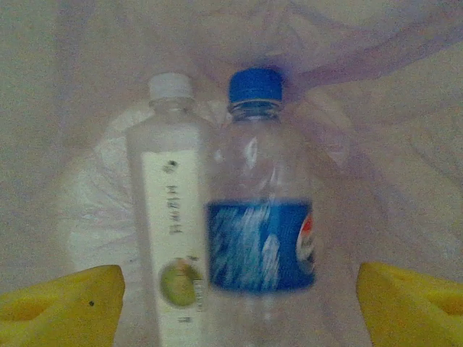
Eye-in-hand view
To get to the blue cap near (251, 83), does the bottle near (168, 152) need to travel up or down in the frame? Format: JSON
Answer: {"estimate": "up"}
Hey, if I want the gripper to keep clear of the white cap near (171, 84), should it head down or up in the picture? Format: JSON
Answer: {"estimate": "down"}
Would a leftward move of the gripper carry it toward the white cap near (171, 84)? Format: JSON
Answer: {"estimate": true}
